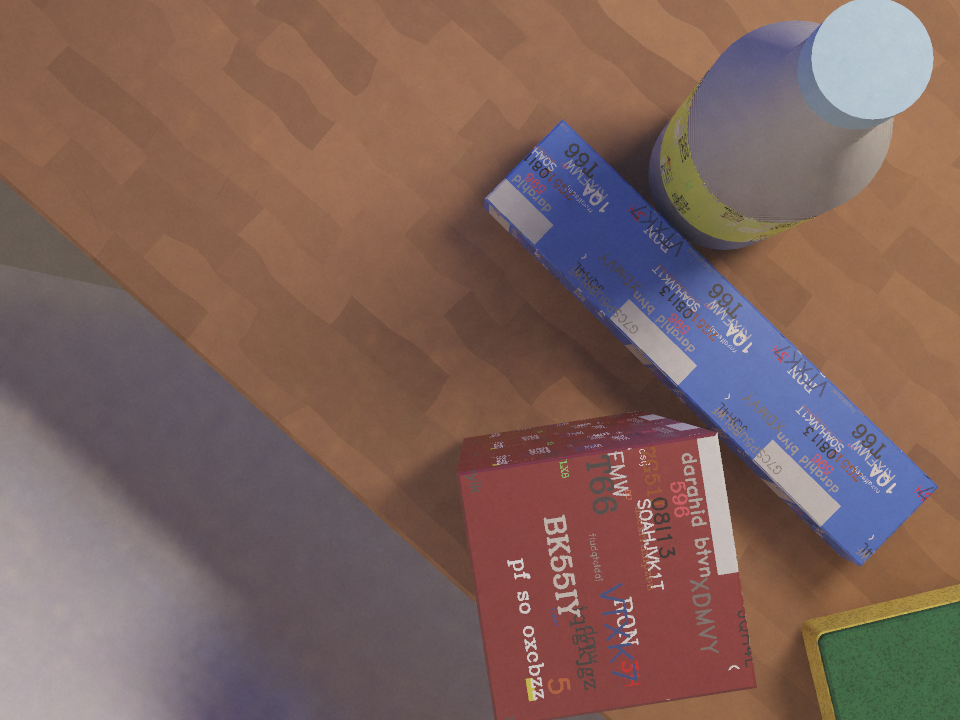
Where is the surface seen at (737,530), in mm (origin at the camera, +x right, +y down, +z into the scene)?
(102, 67, 612)

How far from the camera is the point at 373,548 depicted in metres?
1.182

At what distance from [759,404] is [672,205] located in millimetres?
81

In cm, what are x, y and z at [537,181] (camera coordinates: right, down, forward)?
(2.1, -6.6, 57.7)

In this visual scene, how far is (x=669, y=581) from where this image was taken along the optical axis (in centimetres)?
41.4

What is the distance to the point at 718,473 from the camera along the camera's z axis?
1.357 ft

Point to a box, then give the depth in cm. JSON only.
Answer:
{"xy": [603, 566], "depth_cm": 41.4}

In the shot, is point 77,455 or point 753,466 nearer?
point 753,466

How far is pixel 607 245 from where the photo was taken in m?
0.577

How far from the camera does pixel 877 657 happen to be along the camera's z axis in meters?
0.575

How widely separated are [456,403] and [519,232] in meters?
0.077

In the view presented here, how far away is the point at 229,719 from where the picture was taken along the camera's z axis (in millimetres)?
569

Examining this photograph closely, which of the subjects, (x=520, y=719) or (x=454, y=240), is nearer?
(x=520, y=719)

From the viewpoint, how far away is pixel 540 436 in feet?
1.753

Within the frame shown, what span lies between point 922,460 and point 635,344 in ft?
0.427

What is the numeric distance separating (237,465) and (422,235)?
0.464 m

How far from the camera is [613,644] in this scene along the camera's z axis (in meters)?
0.414

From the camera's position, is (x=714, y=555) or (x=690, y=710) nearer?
(x=714, y=555)
